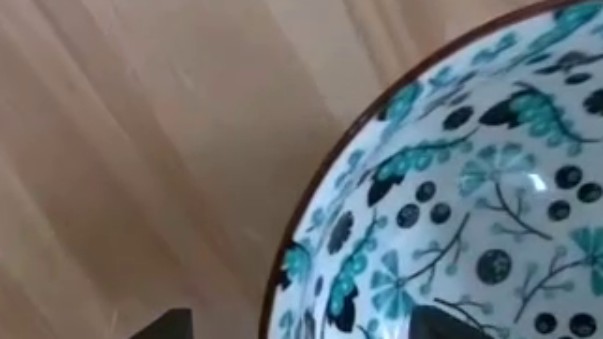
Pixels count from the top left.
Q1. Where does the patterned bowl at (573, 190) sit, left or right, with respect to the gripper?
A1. right

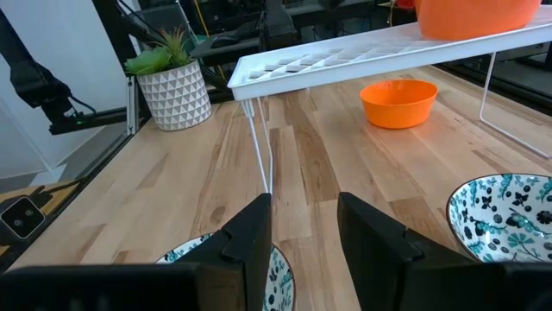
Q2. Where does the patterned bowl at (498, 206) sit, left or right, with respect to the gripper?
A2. right

